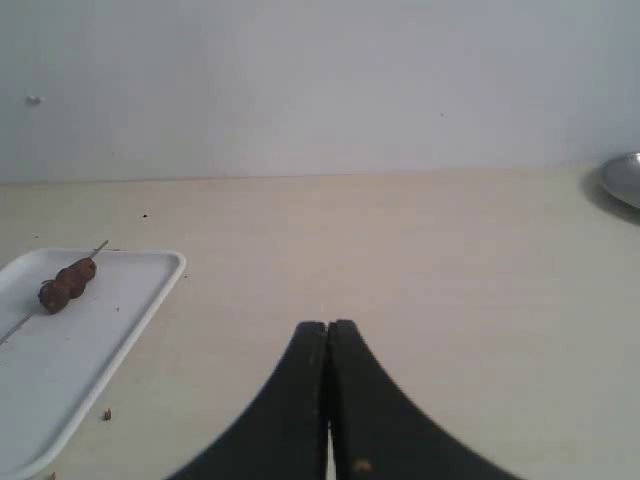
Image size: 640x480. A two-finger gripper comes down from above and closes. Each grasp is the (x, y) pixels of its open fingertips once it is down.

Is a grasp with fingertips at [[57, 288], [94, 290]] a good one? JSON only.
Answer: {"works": true}

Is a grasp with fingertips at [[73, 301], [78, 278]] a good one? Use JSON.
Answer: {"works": false, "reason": "too_narrow"}

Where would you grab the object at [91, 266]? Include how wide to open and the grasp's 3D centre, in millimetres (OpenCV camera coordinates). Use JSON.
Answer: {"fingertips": [[33, 299], [92, 302]], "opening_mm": 62, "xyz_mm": [-238, 75, 462]}

